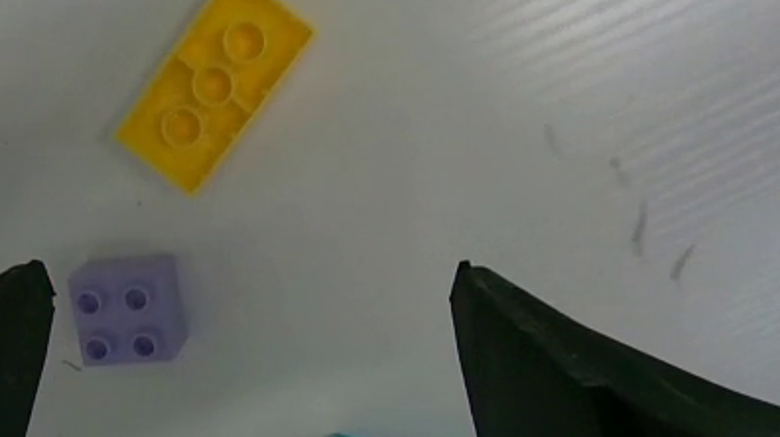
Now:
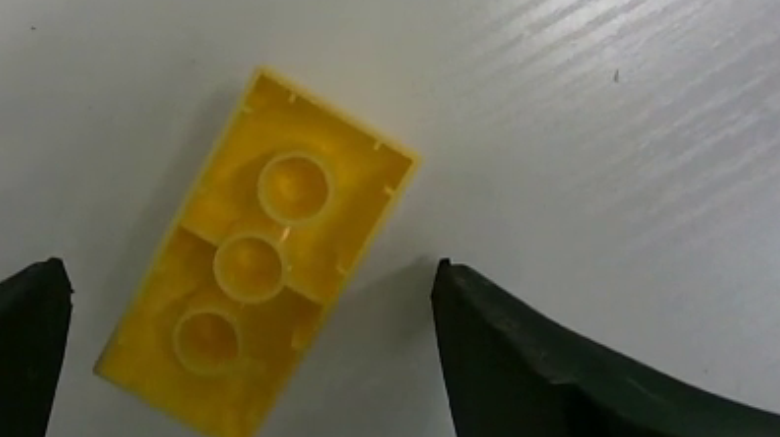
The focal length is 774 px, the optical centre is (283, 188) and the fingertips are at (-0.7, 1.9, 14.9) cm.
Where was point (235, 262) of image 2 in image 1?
[204, 82]
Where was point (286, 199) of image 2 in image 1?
[238, 50]
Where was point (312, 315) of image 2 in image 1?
[244, 119]
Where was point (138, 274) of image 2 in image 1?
[145, 85]
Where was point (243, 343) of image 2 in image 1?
[203, 131]
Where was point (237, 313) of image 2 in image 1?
[202, 112]
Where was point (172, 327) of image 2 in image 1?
[161, 117]
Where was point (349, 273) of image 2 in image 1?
[269, 94]
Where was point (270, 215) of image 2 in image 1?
[229, 56]
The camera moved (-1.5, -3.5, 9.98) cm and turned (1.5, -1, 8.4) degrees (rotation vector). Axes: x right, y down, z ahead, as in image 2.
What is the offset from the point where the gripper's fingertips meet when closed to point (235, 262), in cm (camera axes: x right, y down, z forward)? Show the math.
In image 1: (204, 82)
Lens distortion: small
With the camera's turn undone = (204, 82) rotated by (-1.5, 1, -8.4) degrees = (205, 114)
Parallax in y = 114 − 262 = -148 px
Pixels from centre = 114 − 188 = -74 px
Depth = (focal length × move down − pixels from centre × move ahead) ÷ parallax = (774 × (-3.5) − (-74) × 9.98) ÷ (-148) = (-2709 − (-738.52)) ÷ (-148) = -1970.48 ÷ (-148) = 13.3 cm
Right of the camera = (x − centre x) × depth ÷ focal length = (235 − 283) × 13.3 ÷ 774 = -0.8 cm
Down from the camera = (y − centre y) × depth ÷ focal length = (262 − 188) × 13.3 ÷ 774 = 1.3 cm
From the fingertips = (right, down, depth) − fingertips = (-0.8, 1.3, 13.3) − (-0.7, 1.9, 14.9) = (-0.1, -0.6, -1.6) cm
If I closed now, would that point be between the fingertips? maybe
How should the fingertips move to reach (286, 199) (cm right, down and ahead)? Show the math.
In image 1: (238, 50)
Lens distortion: small
With the camera's turn undone = (238, 50) rotated by (-1.5, 1, -8.4) degrees = (234, 78)
Parallax in y = 78 − 199 = -121 px
Pixels from centre = 78 − 188 = -110 px
Depth = (focal length × move down − pixels from centre × move ahead) ÷ parallax = (774 × (-3.5) − (-110) × 9.98) ÷ (-121) = (-2709 − (-1097.8)) ÷ (-121) = -1611.2 ÷ (-121) = 13.3 cm
Right of the camera = (x − centre x) × depth ÷ focal length = (286 − 283) × 13.3 ÷ 774 = 0.1 cm
Down from the camera = (y − centre y) × depth ÷ focal length = (199 − 188) × 13.3 ÷ 774 = 0.2 cm
From the fingertips = (right, down, depth) − fingertips = (0.1, 0.2, 13.3) − (-0.7, 1.9, 14.9) = (0.8, -1.7, -1.6) cm
If I closed now, would that point be between the fingertips? no
